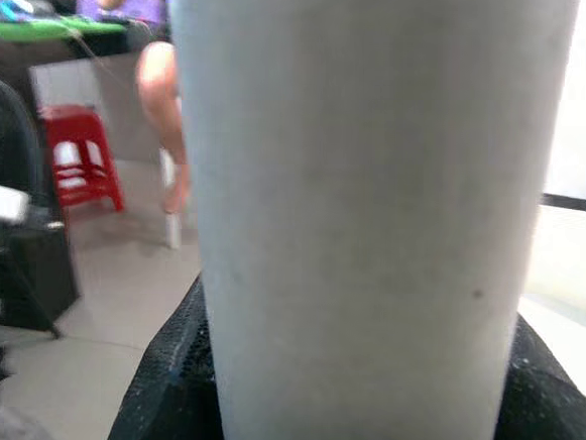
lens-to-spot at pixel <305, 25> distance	4.1 centimetres
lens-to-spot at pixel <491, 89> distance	4.3 centimetres
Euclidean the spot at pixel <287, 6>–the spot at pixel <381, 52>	1.1 centimetres
